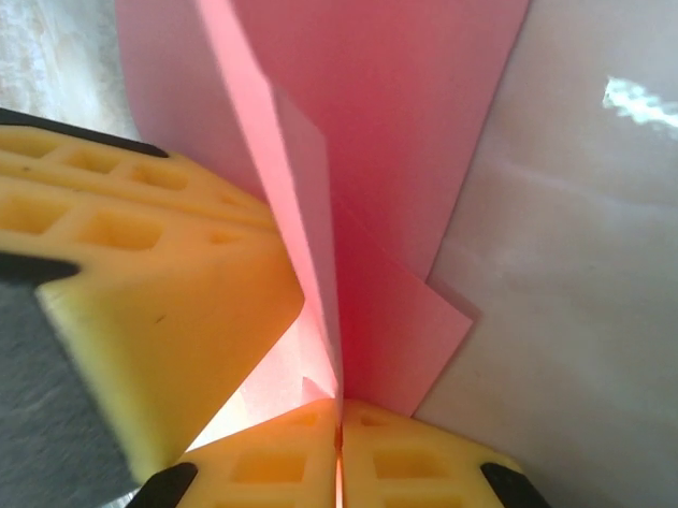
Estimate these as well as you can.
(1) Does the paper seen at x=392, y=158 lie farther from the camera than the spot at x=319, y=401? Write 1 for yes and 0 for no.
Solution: 0
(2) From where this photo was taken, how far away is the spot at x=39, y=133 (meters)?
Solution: Around 0.076 m
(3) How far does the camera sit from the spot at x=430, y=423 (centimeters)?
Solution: Around 7.6 cm
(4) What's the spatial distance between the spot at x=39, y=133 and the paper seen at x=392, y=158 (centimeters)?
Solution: Around 6.4 cm
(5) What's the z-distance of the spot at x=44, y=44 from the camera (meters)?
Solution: Around 0.175 m
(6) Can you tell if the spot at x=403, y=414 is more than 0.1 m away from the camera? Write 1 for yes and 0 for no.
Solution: 0
